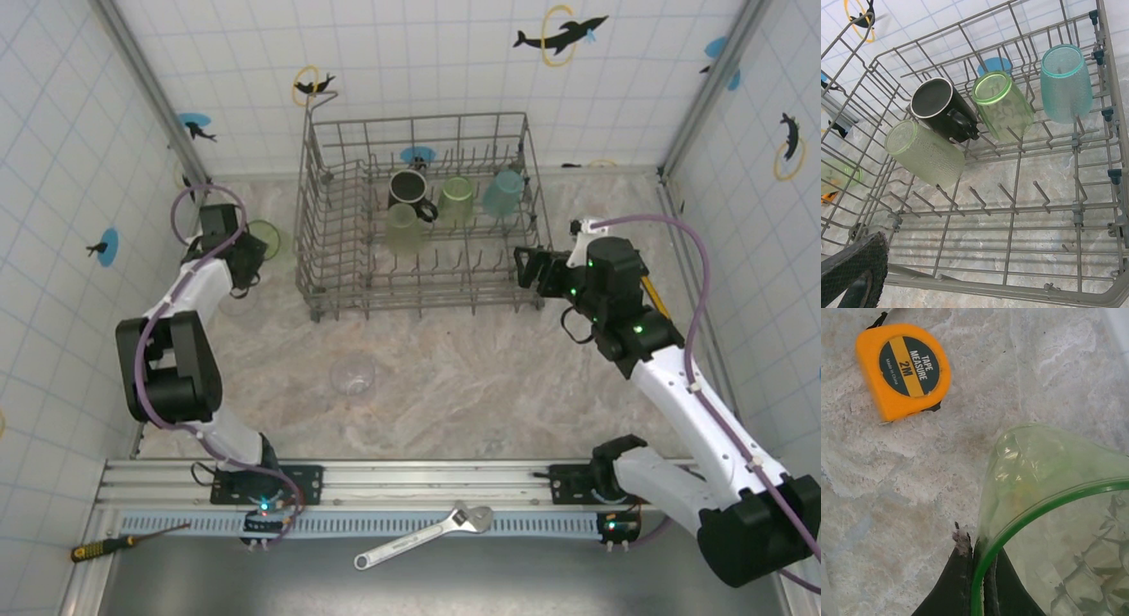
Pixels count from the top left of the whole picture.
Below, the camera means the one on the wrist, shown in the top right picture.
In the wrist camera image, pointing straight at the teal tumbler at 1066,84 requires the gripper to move up.
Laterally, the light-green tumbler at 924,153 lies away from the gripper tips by 12 centimetres left.
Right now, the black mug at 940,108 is 34 centimetres from the gripper tips.
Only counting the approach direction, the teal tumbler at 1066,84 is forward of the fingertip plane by 26 centimetres.
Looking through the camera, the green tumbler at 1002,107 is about 37 centimetres away.
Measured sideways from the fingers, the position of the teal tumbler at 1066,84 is 8 centimetres right.
